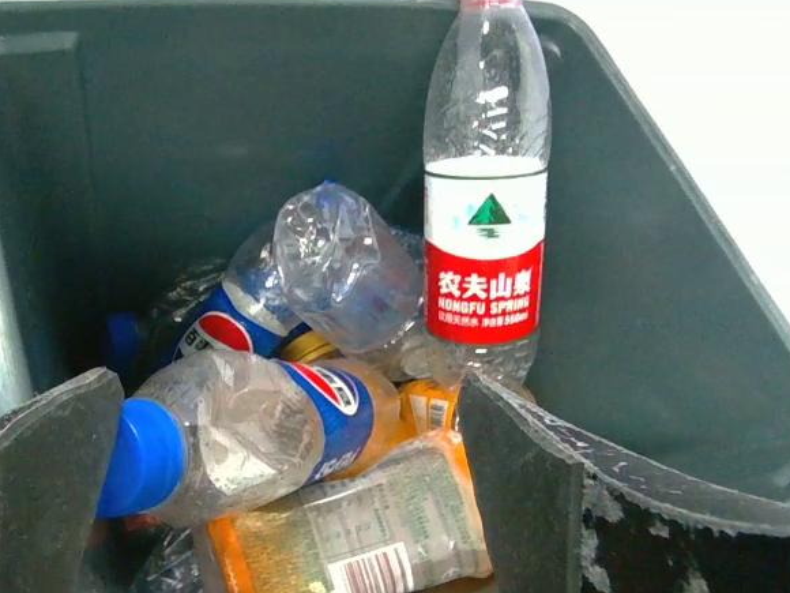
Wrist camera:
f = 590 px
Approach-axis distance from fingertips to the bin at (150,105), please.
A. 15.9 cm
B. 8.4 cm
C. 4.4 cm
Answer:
A
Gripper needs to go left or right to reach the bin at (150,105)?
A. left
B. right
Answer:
A
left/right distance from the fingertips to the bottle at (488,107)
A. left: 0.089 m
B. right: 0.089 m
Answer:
B
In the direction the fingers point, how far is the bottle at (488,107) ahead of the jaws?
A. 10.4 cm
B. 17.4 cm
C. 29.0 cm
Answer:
B
